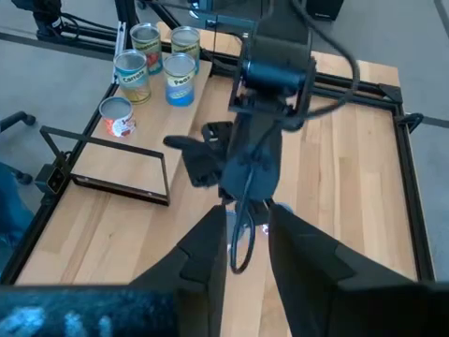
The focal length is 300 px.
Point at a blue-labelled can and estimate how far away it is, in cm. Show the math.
Position in the image: (179, 62)
Endpoints: (179, 53), (179, 106)
Size in the image = 106 - 53 = 53 px
Actual size ≈ 11.4 cm
Distance from the camera = focal length × actual size / size in the image = 300 × 11.4 / 53 = 64.5 cm
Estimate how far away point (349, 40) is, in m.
2.439
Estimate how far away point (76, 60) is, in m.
2.035
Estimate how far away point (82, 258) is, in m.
0.551
